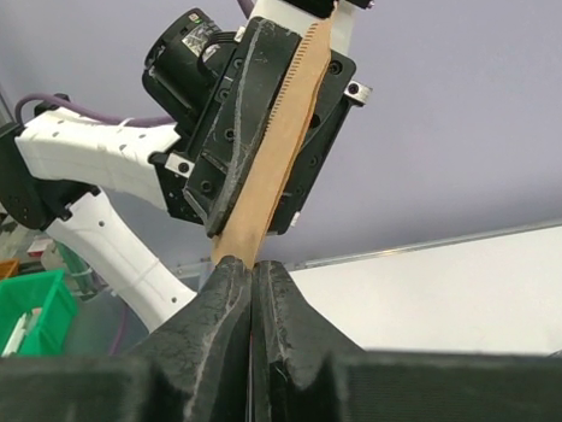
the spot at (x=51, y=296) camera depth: 0.81 m
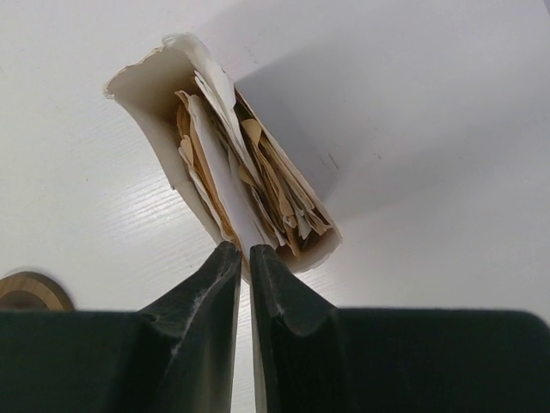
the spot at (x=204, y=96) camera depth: 0.21 m
